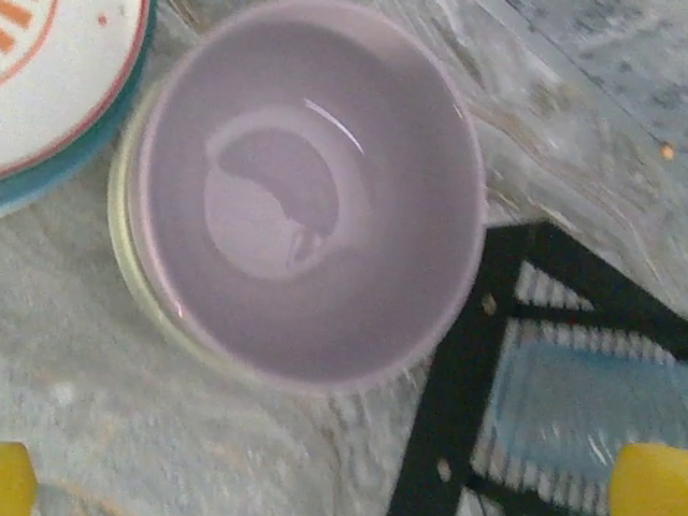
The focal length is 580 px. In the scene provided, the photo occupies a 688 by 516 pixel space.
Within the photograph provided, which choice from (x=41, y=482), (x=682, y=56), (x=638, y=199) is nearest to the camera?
(x=41, y=482)

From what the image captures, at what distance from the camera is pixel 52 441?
256 millimetres

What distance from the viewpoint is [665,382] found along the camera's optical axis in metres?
0.316

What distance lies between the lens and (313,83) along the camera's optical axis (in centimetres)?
25.3

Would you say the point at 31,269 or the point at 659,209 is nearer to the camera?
the point at 31,269

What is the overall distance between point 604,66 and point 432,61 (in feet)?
1.081

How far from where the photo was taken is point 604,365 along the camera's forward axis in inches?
13.82

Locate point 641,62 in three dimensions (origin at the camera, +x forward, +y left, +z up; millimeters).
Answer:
(488, -246, 162)

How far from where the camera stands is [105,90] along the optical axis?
233 millimetres

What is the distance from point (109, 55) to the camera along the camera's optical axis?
23.6 cm

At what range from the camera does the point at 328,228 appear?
283 millimetres

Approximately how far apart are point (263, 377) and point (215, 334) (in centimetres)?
2.4

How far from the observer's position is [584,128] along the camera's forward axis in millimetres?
489

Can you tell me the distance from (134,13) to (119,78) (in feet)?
0.098

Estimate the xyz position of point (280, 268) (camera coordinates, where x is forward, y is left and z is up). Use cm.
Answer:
(27.5, 3.1, -0.5)

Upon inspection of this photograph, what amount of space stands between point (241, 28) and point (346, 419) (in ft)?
0.764

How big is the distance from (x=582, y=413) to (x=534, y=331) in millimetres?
98

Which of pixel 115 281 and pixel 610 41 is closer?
pixel 115 281

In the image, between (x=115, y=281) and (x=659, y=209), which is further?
(x=659, y=209)

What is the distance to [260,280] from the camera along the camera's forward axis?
26.9cm

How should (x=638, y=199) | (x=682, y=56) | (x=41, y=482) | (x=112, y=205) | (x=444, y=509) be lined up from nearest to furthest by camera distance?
(x=112, y=205) → (x=41, y=482) → (x=444, y=509) → (x=682, y=56) → (x=638, y=199)

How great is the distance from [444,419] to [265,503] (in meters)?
0.109

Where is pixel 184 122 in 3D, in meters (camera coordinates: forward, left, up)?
(0.213, 0.060, 0.051)
